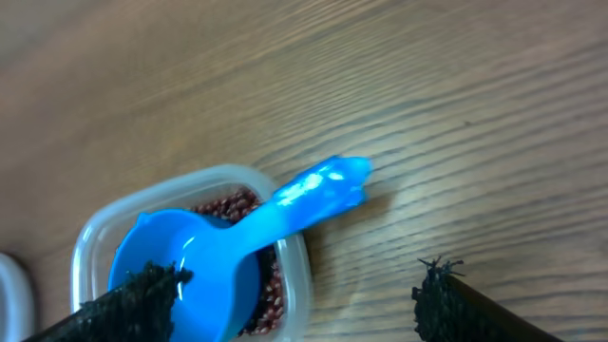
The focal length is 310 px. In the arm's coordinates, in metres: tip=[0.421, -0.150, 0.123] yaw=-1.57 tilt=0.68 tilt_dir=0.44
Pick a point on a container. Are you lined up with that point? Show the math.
Container: pixel (199, 186)
Spot straight below the gripper: (363, 251)
Gap right in the image: about -0.089 m
Gap up in the image: about 0.041 m
Image right, in the arm's axes = (cos(yaw), sin(yaw)) = (cos(-1.57), sin(-1.57)) = (0.001, -1.000)
Image up, in the arm's axes = (-sin(yaw), cos(yaw)) = (1.000, 0.001)
Move = gap right * image right + gap up * image up = -0.089 * (0.001, -1.000) + 0.041 * (1.000, 0.001) = (0.041, 0.089) m
New position = tip + move = (0.421, -0.150) + (0.041, 0.089) = (0.462, -0.061) m
Distance to move = sqrt(0.041^2 + 0.089^2) = 0.098 m
Lined up (within 0.02 m)? 0.098 >= 0.02, so no
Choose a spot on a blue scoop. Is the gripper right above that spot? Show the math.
Blue scoop: pixel (176, 236)
Spot straight below the gripper: (363, 251)
Gap right in the image: about -0.103 m
Gap up in the image: about 0.010 m
Image right, in the arm's axes = (cos(yaw), sin(yaw)) = (cos(-1.57), sin(-1.57)) = (0.001, -1.000)
Image up, in the arm's axes = (-sin(yaw), cos(yaw)) = (1.000, 0.001)
Move = gap right * image right + gap up * image up = -0.103 * (0.001, -1.000) + 0.010 * (1.000, 0.001) = (0.010, 0.103) m
New position = tip + move = (0.421, -0.150) + (0.010, 0.103) = (0.431, -0.047) m
Distance to move = sqrt(0.010^2 + 0.103^2) = 0.103 m
Lined up (within 0.02 m)? 0.103 >= 0.02, so no
